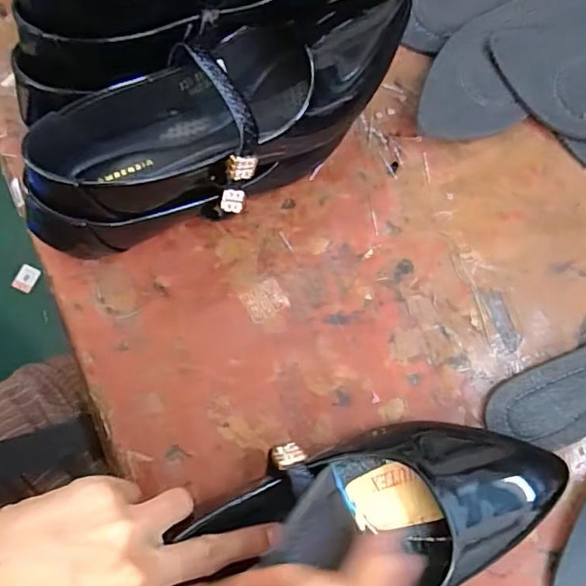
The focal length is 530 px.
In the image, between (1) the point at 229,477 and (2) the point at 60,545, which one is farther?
(1) the point at 229,477

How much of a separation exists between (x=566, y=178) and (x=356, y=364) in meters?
0.200

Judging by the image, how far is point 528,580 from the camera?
11.91 inches

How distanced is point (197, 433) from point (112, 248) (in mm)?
127

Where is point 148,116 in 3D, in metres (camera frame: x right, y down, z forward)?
(-0.089, -0.110, 0.336)

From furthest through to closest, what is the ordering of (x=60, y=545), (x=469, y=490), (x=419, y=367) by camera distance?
1. (x=419, y=367)
2. (x=469, y=490)
3. (x=60, y=545)

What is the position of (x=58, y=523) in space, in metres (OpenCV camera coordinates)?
(-0.098, 0.096, 0.231)

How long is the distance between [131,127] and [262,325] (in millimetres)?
148

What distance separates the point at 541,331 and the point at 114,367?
0.916 ft

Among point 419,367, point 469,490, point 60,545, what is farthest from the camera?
point 419,367

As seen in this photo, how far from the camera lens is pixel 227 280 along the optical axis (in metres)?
0.356

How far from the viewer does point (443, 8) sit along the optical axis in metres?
0.380

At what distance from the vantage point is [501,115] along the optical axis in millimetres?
366

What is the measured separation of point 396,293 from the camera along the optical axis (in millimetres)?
347

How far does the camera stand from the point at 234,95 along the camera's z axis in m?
0.283

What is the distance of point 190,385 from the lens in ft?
1.119

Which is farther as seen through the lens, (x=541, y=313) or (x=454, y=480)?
(x=541, y=313)

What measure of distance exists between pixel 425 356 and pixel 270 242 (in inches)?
5.03

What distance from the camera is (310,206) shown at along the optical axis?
0.363 meters

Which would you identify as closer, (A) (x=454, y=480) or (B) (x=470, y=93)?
(A) (x=454, y=480)

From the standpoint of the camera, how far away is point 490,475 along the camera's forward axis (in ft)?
1.012

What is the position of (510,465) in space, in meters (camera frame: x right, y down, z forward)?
(0.130, 0.103, 0.307)

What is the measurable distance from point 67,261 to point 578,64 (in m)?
0.382
